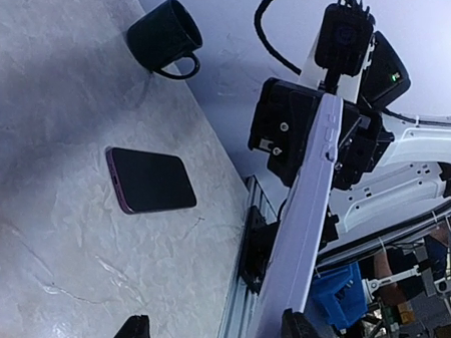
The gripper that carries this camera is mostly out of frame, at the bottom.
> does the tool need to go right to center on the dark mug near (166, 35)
nope
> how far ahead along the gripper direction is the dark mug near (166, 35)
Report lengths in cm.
44.3
